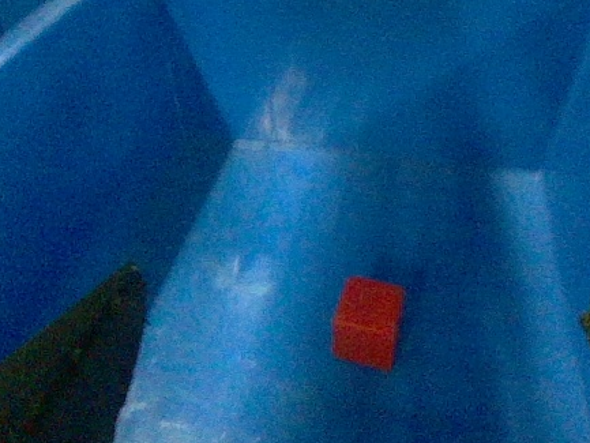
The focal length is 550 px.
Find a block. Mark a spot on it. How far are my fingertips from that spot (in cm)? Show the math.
Where the fingertips would meet: pixel (368, 284), depth ≈ 10.1 cm
Block: pixel (368, 323), depth ≈ 30.1 cm
Ahead = object depth − fingertip depth = 30.1 − 10.1 = 20.0 cm
Right of the fingertips ≈ 1.8 cm
Down from the fingertips ≈ 6.7 cm
Straight-line distance = √(ahead² + right² + down²) = √(20.0² + 1.8² + 6.7²) = 21.2 cm
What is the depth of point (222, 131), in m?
0.493
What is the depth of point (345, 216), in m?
0.426
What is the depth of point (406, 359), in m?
0.331
